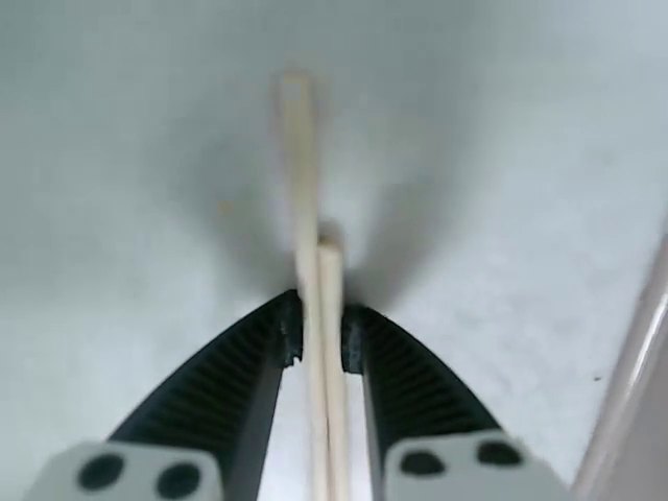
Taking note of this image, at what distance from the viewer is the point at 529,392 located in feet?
0.473

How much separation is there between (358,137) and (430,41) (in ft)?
0.080

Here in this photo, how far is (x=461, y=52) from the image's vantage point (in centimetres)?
9.5

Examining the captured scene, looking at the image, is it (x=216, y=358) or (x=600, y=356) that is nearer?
(x=216, y=358)

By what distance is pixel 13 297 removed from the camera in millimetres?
130

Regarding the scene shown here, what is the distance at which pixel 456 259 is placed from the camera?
0.397 ft

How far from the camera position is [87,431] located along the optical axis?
16.0 centimetres

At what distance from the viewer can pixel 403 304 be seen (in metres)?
0.129

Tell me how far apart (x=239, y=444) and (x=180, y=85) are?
0.238ft

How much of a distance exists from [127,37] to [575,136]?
9.6 centimetres

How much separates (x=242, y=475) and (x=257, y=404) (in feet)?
0.048

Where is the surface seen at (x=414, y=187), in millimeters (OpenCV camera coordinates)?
(16, -15, 111)

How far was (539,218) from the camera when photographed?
11.4 cm

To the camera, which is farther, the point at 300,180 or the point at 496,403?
the point at 496,403

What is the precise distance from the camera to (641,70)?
0.318 feet

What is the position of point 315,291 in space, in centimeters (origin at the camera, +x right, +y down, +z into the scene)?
(-0.8, 1.1, 12.8)

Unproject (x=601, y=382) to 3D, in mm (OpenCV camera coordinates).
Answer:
(76, 39, 140)

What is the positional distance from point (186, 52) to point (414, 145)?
5.2cm

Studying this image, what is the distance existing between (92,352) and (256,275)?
0.192 feet

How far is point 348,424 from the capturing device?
155mm
